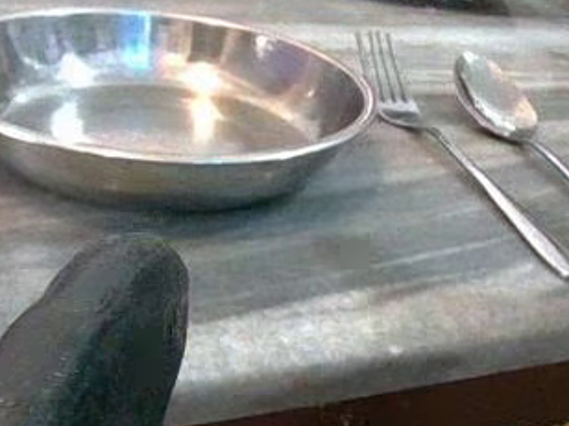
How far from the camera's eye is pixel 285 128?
12.45 inches

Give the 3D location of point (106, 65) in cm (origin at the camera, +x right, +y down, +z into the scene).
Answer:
(-7.3, -6.2, 32.3)

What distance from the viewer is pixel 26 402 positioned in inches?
2.56

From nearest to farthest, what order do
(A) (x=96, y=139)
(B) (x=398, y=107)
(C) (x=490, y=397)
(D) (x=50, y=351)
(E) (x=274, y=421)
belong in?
(D) (x=50, y=351)
(E) (x=274, y=421)
(C) (x=490, y=397)
(A) (x=96, y=139)
(B) (x=398, y=107)

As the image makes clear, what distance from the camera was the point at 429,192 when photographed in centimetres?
29.6

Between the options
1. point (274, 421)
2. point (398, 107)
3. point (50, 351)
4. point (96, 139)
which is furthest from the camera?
point (398, 107)

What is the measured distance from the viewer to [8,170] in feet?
0.877

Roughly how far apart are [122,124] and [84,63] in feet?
0.119

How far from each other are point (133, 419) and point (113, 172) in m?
0.155

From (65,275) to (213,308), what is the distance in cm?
13.0

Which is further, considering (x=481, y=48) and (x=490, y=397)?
(x=481, y=48)

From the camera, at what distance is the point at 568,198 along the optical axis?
0.310 meters

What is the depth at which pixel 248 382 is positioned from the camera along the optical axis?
0.197 meters

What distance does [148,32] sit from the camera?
1.099 feet

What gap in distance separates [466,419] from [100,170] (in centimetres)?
13.9

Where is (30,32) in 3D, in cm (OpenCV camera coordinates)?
(-9.8, -7.1, 30.7)

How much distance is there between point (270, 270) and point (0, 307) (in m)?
0.077

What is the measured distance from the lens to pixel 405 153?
0.324 m

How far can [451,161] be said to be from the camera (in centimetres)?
32.7

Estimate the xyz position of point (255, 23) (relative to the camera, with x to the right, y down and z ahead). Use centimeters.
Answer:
(-1.7, -12.0, 47.7)

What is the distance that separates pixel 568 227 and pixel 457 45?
0.840 feet

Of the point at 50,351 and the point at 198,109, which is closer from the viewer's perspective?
the point at 50,351

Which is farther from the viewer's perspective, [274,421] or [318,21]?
[318,21]
